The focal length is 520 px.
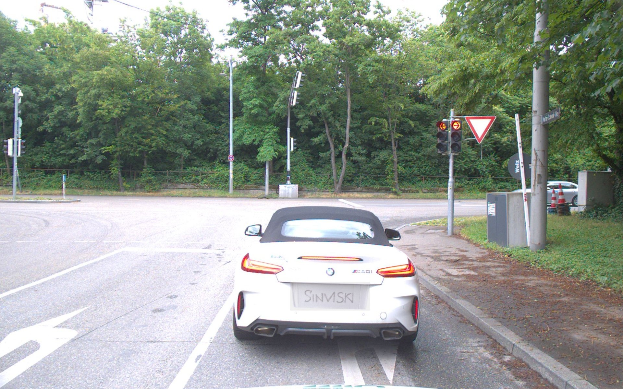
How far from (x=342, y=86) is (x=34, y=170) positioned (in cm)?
2528

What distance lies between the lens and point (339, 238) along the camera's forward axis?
5.23 metres

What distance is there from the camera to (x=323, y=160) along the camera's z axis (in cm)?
4309

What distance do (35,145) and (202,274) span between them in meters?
42.6

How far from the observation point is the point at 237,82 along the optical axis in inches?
1620

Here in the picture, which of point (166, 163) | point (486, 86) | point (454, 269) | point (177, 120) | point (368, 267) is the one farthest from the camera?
point (166, 163)

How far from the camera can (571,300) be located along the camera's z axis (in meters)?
6.78

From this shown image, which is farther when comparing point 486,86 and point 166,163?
point 166,163

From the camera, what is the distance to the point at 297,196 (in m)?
39.2

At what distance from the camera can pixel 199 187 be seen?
40.5 m

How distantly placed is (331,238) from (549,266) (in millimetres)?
6015

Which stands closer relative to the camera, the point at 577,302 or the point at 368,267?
the point at 368,267

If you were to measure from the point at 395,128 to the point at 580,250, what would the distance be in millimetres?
33847

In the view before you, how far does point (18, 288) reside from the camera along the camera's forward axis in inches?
297

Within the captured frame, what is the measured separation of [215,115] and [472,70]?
110 feet

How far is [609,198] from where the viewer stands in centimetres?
1960

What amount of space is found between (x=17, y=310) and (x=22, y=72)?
3757 cm

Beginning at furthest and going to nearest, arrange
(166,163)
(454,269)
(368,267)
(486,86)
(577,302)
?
(166,163), (486,86), (454,269), (577,302), (368,267)

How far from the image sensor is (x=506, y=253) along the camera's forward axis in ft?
37.4

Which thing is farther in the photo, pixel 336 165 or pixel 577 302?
pixel 336 165

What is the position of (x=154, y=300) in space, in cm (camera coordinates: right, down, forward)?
(-217, 139, 701)

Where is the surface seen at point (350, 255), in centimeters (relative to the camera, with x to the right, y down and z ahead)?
(30, 54, 464)

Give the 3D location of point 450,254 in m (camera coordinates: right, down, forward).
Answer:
(2.95, 1.33, 11.58)
